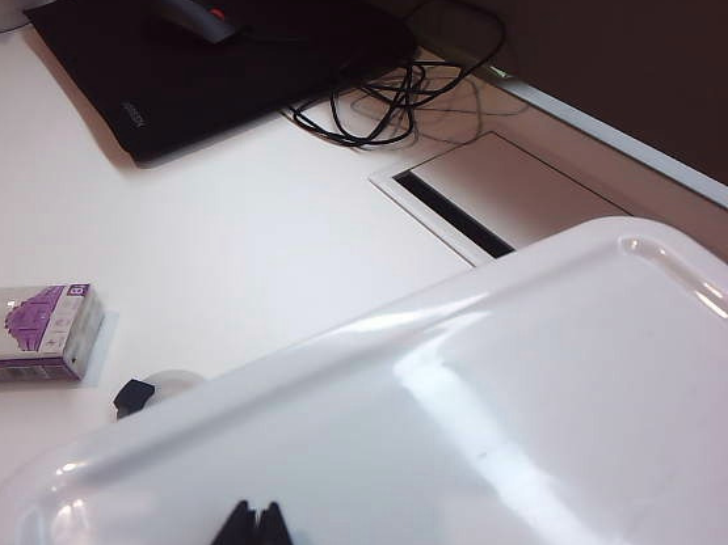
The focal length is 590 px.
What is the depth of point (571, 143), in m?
0.45
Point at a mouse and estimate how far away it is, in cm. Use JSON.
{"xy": [179, 8], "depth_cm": 56.5}
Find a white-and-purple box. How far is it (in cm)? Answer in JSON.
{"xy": [24, 333], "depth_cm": 32.8}
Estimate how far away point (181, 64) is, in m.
0.54
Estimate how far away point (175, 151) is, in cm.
48.9
